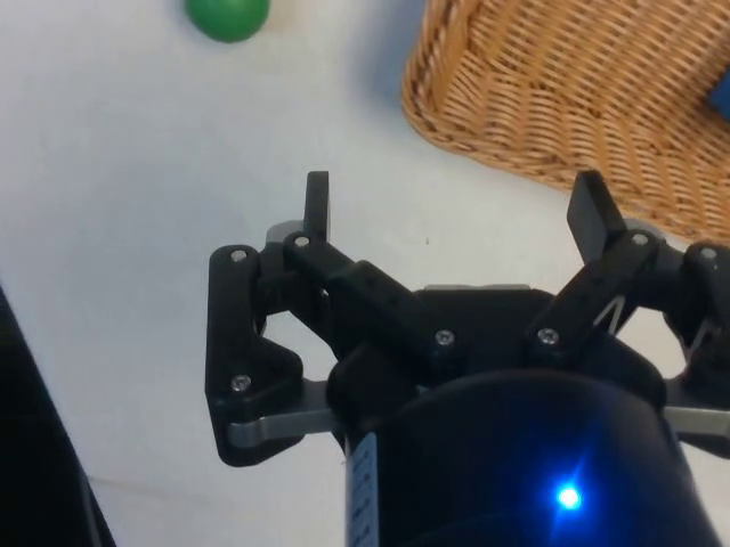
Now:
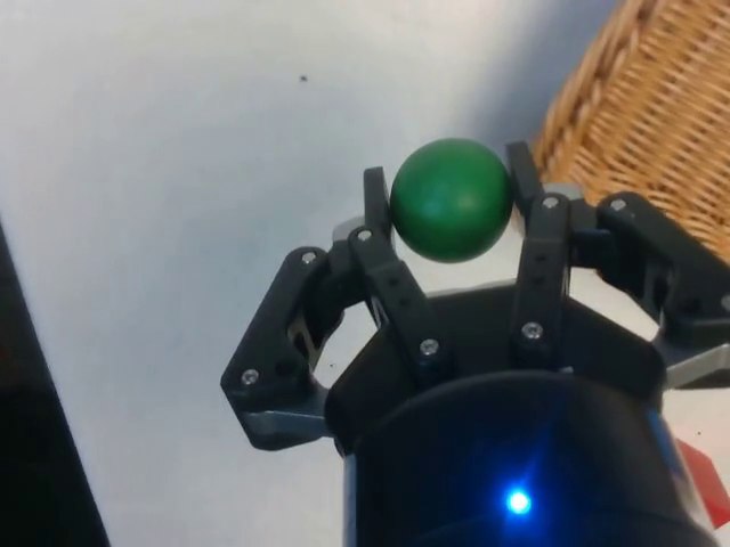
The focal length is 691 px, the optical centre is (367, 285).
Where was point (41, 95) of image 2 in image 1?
out of view
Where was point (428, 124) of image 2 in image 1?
[329, 37]
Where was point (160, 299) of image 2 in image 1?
[97, 219]
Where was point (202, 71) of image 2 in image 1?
out of view
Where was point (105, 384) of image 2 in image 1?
[54, 306]
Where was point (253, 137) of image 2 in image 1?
[168, 56]
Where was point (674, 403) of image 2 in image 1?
hidden
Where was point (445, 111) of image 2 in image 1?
[343, 23]
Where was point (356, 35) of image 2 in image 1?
out of view
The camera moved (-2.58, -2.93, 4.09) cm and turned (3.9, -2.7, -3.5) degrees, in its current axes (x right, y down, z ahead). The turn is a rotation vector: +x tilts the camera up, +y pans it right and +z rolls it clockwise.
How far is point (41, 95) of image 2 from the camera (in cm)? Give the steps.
In image 1: out of view, so can't triangulate
Depth ≈ 34.4 cm
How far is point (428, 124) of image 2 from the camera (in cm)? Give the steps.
In image 1: (329, 37)
Lens distortion: small
Corrected for the turn = (329, 37) rotated by (-3.9, 2.7, 3.5) degrees = (376, 88)
Parallax in x = 376 - 428 = -52 px
Pixels from centre = 376 - 367 = 9 px
Depth = (focal length * move right - pixels from centre * move ahead) / parallax = (691 * (-2.58) - 9 * 4.09) / (-52) = (-1782.78 - 36.81) / (-52) = -1819.59 / (-52) = 35.0 cm
